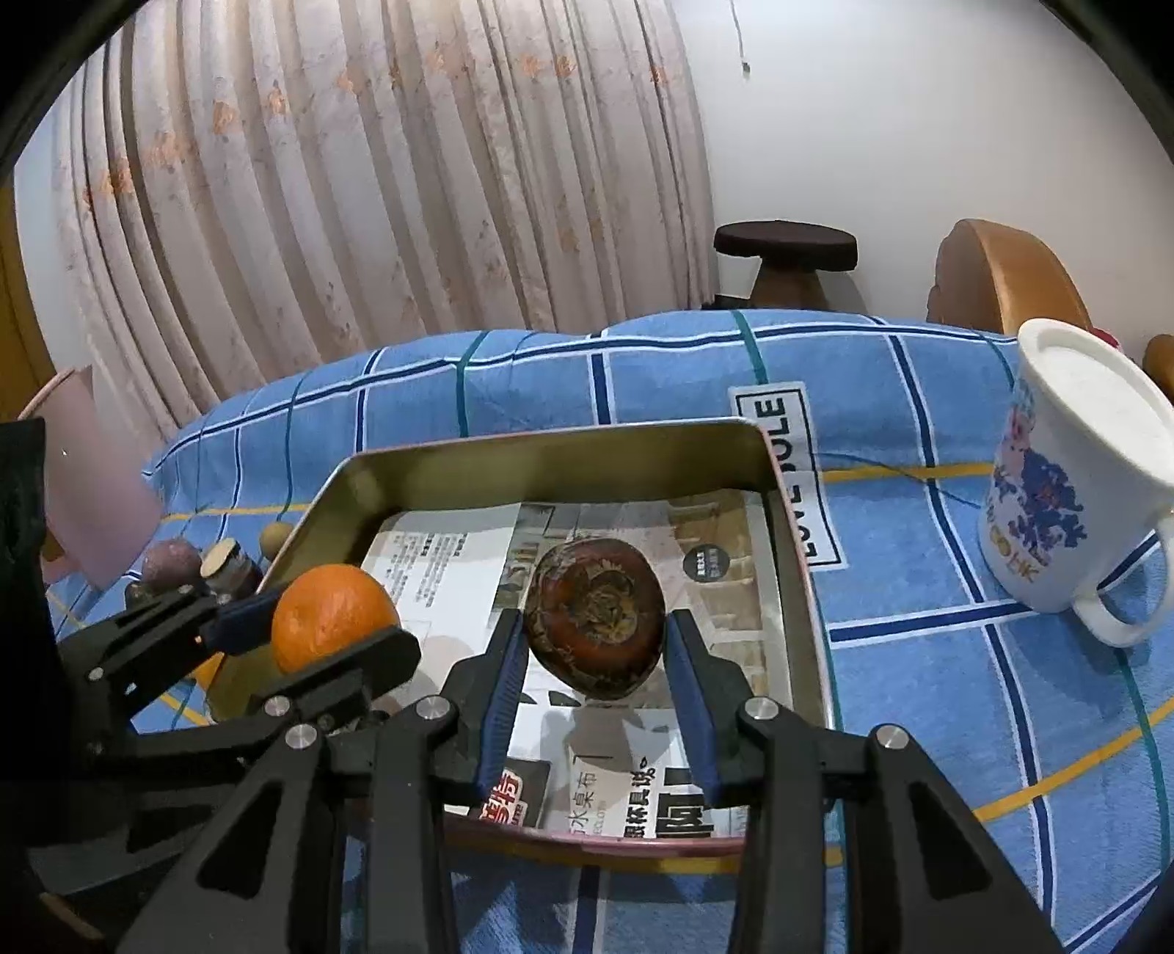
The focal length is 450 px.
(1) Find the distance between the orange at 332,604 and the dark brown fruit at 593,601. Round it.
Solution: 8 centimeters
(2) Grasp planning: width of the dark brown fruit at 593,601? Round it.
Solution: 4 centimeters
